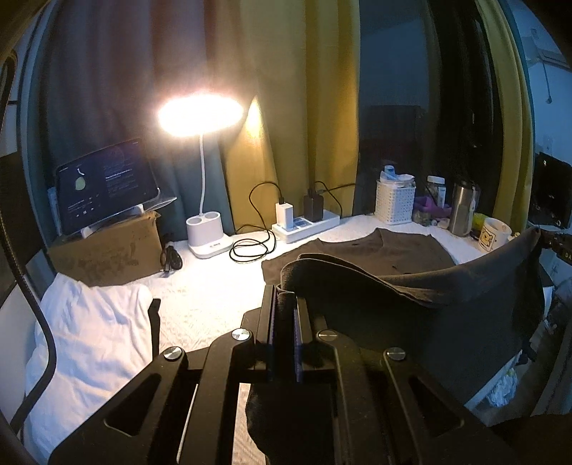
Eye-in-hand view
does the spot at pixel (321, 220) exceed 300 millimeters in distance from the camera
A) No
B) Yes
B) Yes
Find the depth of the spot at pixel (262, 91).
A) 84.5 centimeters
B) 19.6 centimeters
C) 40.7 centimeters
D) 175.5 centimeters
C) 40.7 centimeters
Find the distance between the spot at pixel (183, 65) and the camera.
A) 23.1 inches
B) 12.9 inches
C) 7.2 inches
B) 12.9 inches
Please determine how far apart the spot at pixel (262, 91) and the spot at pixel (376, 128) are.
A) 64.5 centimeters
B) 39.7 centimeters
B) 39.7 centimeters
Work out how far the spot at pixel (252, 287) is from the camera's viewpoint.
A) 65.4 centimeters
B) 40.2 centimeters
B) 40.2 centimeters
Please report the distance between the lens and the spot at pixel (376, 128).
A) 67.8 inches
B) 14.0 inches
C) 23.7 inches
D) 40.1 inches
C) 23.7 inches
